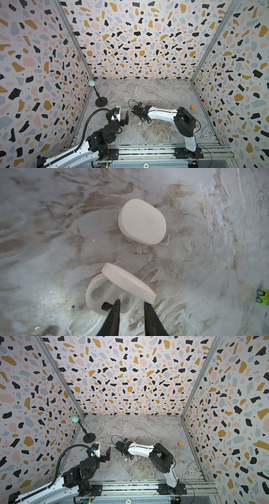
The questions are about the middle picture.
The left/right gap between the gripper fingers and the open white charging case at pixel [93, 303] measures 1.5 in to the left.
